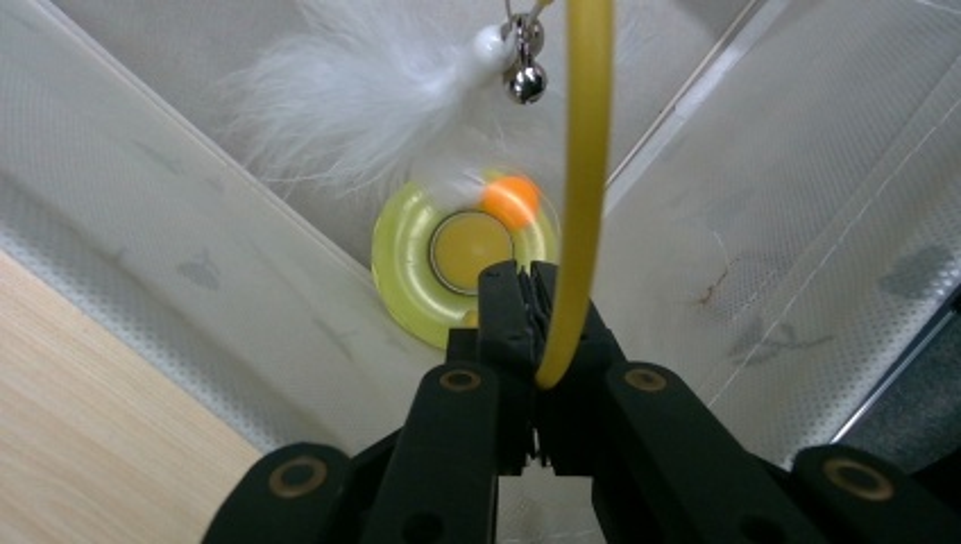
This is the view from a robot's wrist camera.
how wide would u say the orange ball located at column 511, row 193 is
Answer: about 1 inch
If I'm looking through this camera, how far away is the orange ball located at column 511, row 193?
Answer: about 8 inches
